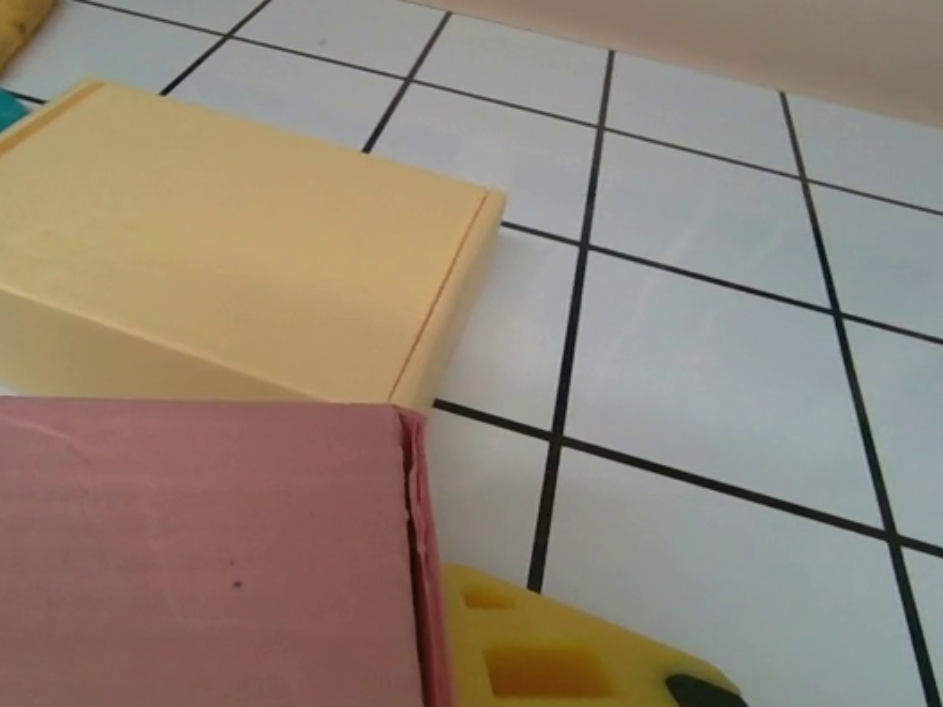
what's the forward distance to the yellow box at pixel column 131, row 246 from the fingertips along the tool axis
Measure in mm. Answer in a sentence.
In the gripper's forward direction, the gap from the tips to the yellow box at pixel column 131, row 246 measures 112 mm.
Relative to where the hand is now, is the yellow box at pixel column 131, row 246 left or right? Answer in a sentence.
Measured against the claw, the yellow box at pixel column 131, row 246 lies left.
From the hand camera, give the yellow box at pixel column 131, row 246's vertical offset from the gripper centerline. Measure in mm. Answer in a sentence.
The up/down offset of the yellow box at pixel column 131, row 246 from the tool axis, in the gripper's own frame, is 12 mm up.
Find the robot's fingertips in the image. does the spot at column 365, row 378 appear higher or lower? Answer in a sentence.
In the image, the spot at column 365, row 378 appears higher than the robot's fingertips.
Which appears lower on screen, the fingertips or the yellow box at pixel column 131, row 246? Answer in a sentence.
The fingertips are lower in the image.
